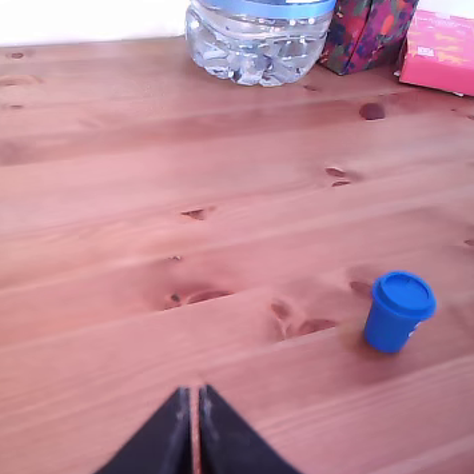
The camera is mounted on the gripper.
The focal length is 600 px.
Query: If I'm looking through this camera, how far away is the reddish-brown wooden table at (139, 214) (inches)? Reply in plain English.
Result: In camera coordinates, the reddish-brown wooden table at (139, 214) has a depth of 17.9 in.
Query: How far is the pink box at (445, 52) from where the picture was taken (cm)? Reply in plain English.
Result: The range from the camera to the pink box at (445, 52) is 66.2 cm.
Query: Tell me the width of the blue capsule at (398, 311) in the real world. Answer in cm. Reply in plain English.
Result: The blue capsule at (398, 311) has a width of 3.3 cm.
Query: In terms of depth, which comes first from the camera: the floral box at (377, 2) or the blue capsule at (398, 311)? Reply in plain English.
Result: From the camera's viewpoint, the closer of the floral box at (377, 2) and the blue capsule at (398, 311) is the blue capsule.
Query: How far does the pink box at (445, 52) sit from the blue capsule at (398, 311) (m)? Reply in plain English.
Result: The Euclidean distance from the blue capsule at (398, 311) to the pink box at (445, 52) measures 0.445 m.
